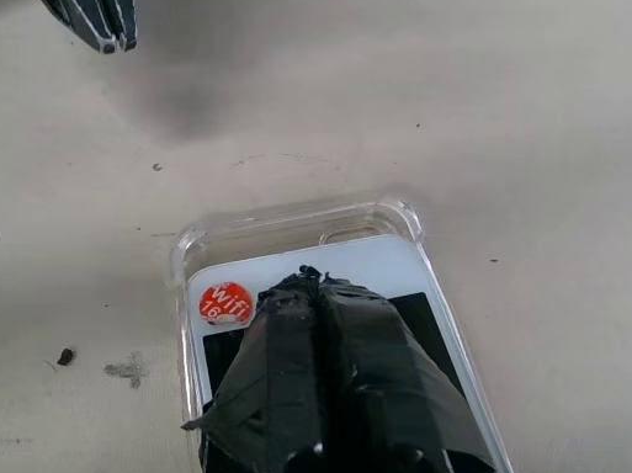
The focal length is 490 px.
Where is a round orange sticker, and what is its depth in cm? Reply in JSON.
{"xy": [226, 302], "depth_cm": 10.3}
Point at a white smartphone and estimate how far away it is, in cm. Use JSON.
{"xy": [392, 275], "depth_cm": 10.8}
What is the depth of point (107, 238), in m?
0.109
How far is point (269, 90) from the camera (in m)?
0.124
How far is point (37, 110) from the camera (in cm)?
12.0
